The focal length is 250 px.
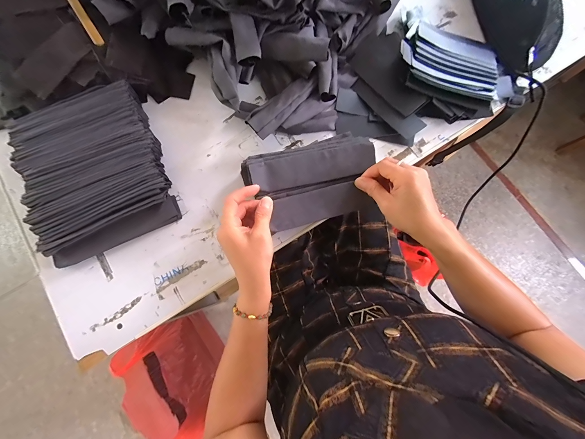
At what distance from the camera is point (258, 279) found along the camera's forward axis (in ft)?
1.038

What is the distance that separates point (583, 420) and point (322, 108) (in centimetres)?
45.5

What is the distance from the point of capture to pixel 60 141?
391mm

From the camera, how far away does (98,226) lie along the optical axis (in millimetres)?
377

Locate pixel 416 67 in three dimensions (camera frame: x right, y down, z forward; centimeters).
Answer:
(20.9, -25.5, 42.3)

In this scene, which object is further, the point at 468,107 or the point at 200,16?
the point at 468,107

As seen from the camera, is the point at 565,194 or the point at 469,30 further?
the point at 565,194

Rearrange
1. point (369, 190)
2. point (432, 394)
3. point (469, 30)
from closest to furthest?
1. point (432, 394)
2. point (369, 190)
3. point (469, 30)

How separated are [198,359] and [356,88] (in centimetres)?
94.3

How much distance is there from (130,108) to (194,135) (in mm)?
99

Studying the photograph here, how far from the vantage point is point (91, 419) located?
103.8cm

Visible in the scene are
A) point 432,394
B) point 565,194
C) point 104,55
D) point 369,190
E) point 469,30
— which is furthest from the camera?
point 565,194

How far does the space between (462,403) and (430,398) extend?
2.2 cm

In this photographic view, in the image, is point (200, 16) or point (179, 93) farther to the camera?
point (179, 93)

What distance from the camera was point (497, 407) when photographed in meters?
0.188

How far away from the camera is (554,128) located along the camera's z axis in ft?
4.487

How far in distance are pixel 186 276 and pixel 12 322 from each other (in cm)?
133.6

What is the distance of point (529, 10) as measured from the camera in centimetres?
44.5

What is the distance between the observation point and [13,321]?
1111 millimetres

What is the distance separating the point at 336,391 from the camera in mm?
229

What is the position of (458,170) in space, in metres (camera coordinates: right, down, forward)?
(0.848, -0.247, 1.287)

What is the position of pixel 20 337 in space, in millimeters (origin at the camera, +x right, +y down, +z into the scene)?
(-1201, 519, 1115)
